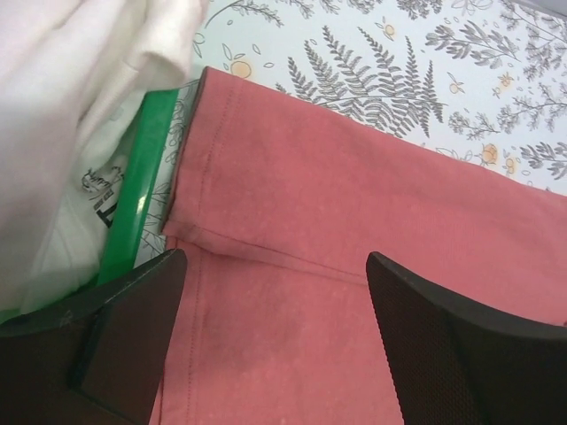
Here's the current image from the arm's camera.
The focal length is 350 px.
So if I just push forward from here, do I pass within 5 cm of the cloth near (x=290, y=189)? Format: JSON
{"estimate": true}

how much further forward from the jaw tips to the cloth near (x=290, y=189)
I need it in cm. Format: JSON
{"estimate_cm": 7.6}

